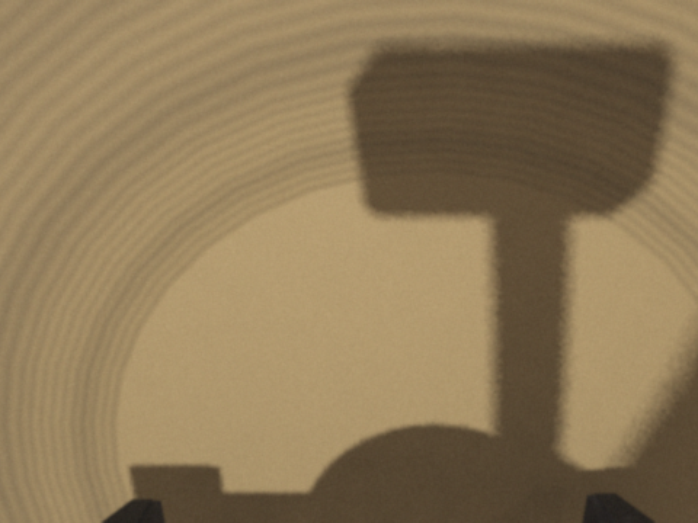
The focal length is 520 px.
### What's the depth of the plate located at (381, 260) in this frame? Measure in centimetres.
10.1 cm

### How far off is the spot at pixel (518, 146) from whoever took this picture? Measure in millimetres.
89 mm

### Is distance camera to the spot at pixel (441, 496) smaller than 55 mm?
nope

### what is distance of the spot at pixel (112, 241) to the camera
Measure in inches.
3.9 in

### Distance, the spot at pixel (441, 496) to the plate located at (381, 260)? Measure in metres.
0.059 m

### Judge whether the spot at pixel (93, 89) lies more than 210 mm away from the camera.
nope

